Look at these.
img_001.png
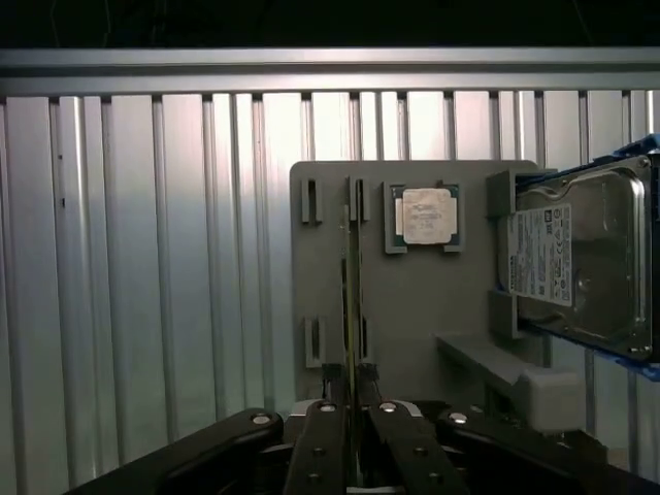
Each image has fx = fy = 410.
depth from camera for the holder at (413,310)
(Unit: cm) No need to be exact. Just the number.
33
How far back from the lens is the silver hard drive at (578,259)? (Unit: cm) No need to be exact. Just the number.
23
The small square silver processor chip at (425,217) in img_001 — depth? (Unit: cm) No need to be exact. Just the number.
32
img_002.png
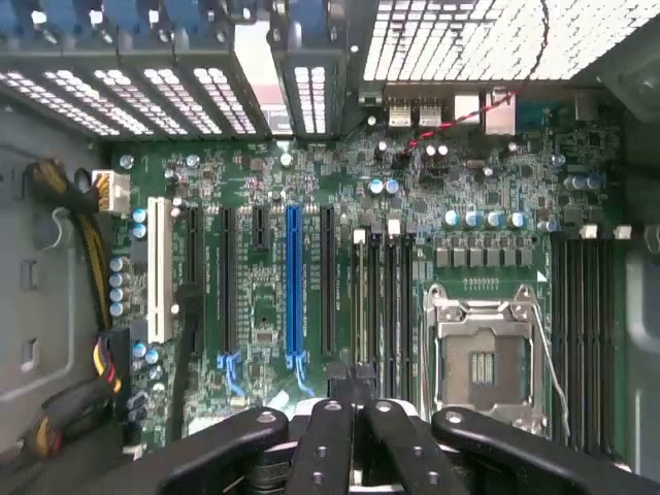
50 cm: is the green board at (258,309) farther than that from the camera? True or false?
False
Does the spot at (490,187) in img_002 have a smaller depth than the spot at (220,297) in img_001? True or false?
True
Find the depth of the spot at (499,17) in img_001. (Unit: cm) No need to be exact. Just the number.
115
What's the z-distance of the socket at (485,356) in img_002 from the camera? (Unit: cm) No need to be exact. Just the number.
25
